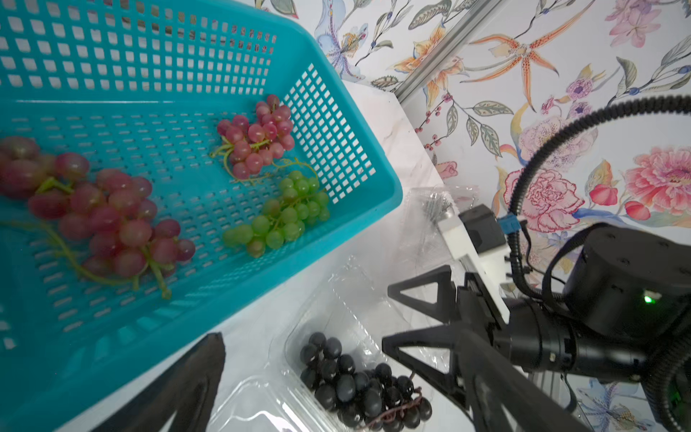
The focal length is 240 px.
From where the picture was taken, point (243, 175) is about 27.7 cm away.
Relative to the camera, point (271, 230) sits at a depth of 25.2 cm.
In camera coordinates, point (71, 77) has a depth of 20.5 cm.
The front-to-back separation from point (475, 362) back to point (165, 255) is 10.5 cm.
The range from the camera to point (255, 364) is 22.2 cm.
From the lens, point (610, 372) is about 18.4 cm away.
